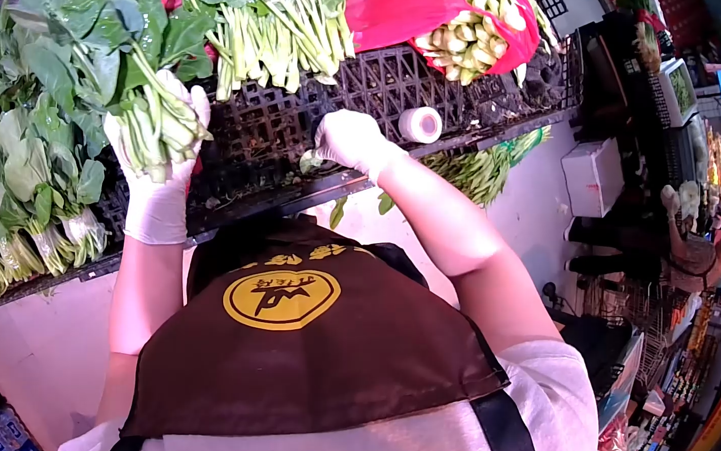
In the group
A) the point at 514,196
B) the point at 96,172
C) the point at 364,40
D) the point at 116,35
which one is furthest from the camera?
the point at 514,196

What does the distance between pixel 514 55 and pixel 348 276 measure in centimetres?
45.1

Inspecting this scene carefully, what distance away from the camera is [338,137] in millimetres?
382

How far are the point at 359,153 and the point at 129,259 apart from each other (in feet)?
0.943

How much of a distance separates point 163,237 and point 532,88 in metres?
0.820

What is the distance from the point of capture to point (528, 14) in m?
0.375

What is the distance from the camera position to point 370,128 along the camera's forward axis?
0.395 meters

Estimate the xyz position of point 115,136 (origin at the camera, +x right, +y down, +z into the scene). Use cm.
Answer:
(-19.9, -7.1, 19.0)

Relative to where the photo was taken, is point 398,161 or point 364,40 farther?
point 364,40

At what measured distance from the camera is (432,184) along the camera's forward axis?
32.9 centimetres

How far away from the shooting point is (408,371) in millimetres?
175

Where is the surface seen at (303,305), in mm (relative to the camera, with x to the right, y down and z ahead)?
(-39, 57, 213)

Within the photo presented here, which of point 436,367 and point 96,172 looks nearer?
point 436,367

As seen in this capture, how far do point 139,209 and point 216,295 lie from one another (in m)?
0.119

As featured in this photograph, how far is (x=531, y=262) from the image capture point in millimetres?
1903

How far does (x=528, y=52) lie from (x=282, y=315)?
55.8 cm

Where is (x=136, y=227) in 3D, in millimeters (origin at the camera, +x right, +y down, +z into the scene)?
(-211, 5, 242)

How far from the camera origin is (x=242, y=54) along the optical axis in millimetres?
335

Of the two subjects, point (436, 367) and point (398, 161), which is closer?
point (436, 367)

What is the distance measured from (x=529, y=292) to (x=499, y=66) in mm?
374

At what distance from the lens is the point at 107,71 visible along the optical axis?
14.5 centimetres

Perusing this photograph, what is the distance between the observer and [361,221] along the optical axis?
52.90 inches

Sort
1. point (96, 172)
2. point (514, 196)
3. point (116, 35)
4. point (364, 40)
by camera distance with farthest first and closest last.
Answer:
point (514, 196), point (364, 40), point (96, 172), point (116, 35)
